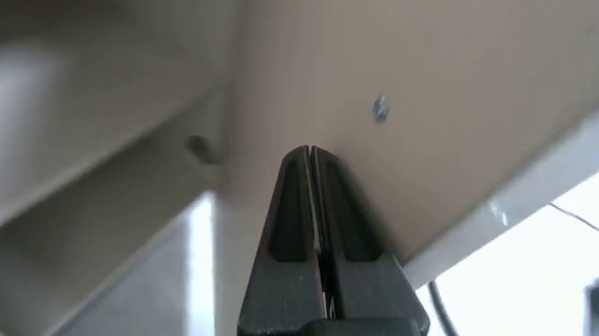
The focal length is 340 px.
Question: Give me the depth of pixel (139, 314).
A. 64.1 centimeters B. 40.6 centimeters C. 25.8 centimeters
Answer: A.

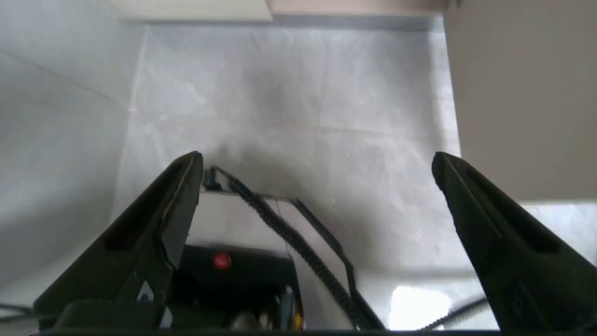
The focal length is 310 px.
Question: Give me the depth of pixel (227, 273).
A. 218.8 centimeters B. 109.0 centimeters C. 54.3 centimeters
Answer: C.

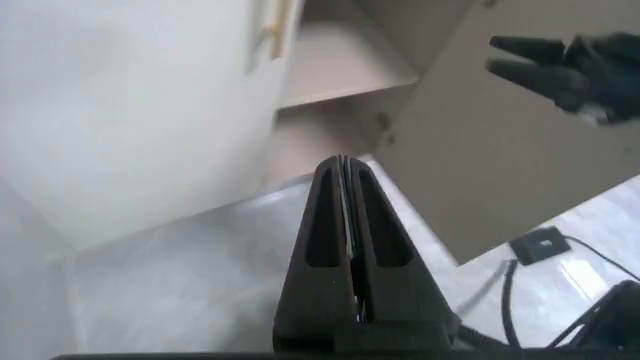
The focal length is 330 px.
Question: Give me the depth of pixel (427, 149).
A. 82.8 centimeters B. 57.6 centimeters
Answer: A.

